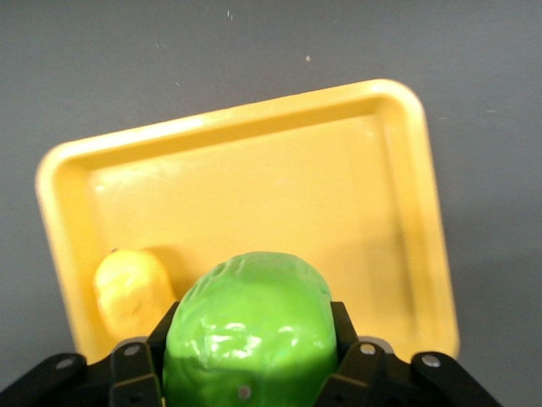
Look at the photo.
Is the distance from the camera to the tray @ (279, 195) smaller than the distance from the camera to the potato @ (131, 288)? (yes/no) no
What's the depth of the apple @ (250, 326) in this frame? A rough figure will do. Tell me briefly. Depth: 10 centimetres.
is the spot at (524, 29) closer than 41 centimetres to the camera
(yes/no) yes
Tell me the distance from the viewpoint to the spot at (431, 133). A rough figure will do. Tell me briefly. It's about 30 centimetres away.
